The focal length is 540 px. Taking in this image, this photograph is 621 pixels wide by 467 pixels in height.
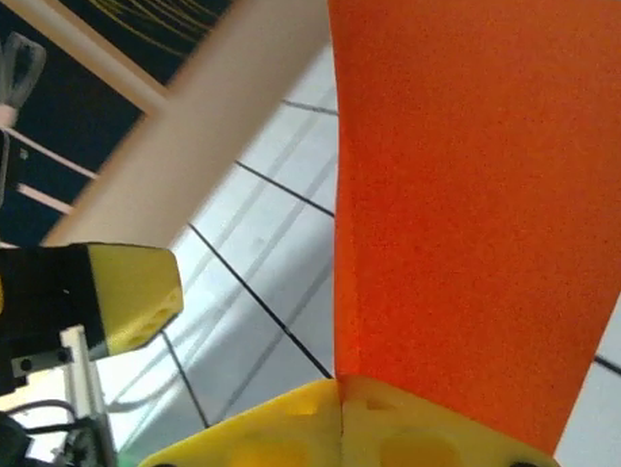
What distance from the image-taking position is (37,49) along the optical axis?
645 mm

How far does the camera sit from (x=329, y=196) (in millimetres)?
496

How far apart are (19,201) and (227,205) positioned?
27.1cm

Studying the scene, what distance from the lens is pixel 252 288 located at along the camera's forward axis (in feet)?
1.652

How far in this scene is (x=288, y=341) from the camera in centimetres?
42.4

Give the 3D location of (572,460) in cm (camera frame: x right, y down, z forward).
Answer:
(11.7, 10.1, 23.7)

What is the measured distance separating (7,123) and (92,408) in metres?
0.354

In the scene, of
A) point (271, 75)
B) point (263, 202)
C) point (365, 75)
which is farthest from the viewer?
point (271, 75)

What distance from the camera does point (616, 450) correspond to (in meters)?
0.226

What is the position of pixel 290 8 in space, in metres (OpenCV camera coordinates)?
(-0.029, -0.323, 0.755)

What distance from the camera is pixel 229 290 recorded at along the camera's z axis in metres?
0.532

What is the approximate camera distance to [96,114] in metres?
0.692

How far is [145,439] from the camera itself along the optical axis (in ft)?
1.617

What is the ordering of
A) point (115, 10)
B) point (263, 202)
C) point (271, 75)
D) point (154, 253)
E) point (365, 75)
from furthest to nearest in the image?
point (271, 75) → point (115, 10) → point (263, 202) → point (154, 253) → point (365, 75)

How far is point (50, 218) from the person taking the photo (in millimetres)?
703

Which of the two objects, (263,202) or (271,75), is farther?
(271,75)

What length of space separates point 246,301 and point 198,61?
38.5 centimetres

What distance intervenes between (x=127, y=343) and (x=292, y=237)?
24.9 centimetres

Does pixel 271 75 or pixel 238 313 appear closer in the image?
pixel 238 313

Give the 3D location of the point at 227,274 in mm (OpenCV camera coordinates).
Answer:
(-84, 41, 554)

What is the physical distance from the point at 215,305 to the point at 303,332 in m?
0.150

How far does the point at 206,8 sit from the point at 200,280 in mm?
376

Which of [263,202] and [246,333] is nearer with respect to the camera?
[246,333]
